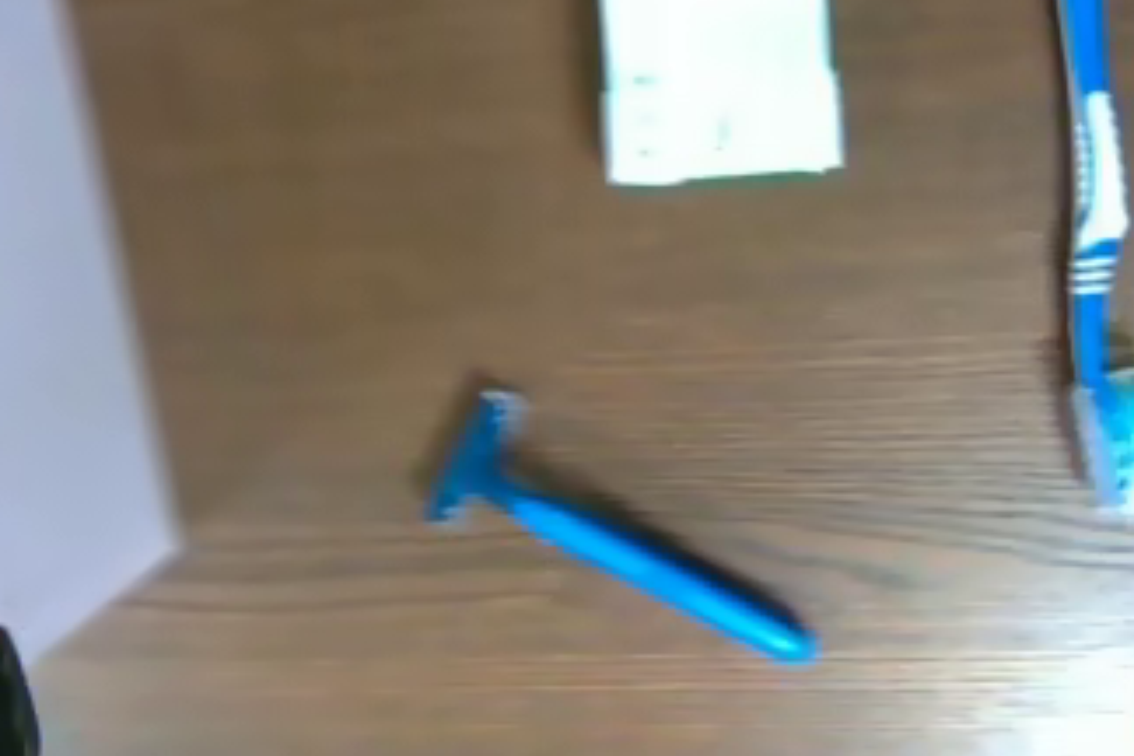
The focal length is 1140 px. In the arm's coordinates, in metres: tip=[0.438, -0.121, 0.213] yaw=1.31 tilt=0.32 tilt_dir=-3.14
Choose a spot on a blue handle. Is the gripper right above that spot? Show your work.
Blue handle: pixel (621, 554)
Where the gripper would land: (650, 307)
Gap right in the image ~ -0.007 m
Gap up in the image ~ -0.067 m
Image right, in the arm's axes = (cos(yaw), sin(yaw)) = (cos(1.31), sin(1.31)) = (0.258, 0.966)
Image up, in the arm's axes = (-sin(yaw), cos(yaw)) = (-0.966, 0.258)
Move = gap right * image right + gap up * image up = -0.007 * (0.258, 0.966) + (-0.067) * (-0.966, 0.258) = (0.063, -0.024) m
Goal = tip + move = (0.438, -0.121) + (0.063, -0.024) = (0.501, -0.145) m
Distance to move = sqrt(0.063**2 + (-0.024)**2) = 0.067 m
Lined up (within 0.02 m)? 0.067 >= 0.02, so no
